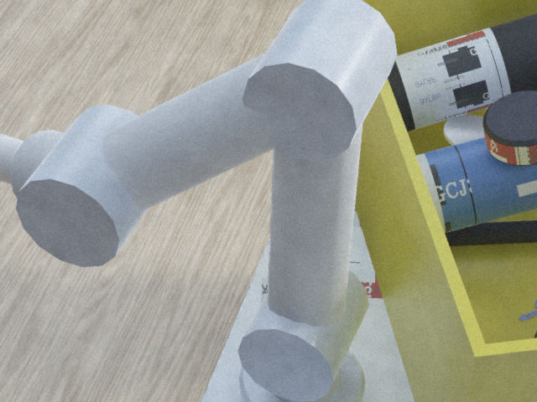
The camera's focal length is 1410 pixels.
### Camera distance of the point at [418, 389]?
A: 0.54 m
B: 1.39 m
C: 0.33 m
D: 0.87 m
B

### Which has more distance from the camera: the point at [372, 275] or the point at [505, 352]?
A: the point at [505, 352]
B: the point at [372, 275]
B

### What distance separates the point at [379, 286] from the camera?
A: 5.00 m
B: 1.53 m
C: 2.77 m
B

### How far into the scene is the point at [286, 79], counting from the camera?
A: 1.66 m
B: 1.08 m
B

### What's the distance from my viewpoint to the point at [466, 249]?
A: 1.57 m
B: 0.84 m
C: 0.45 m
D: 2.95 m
A

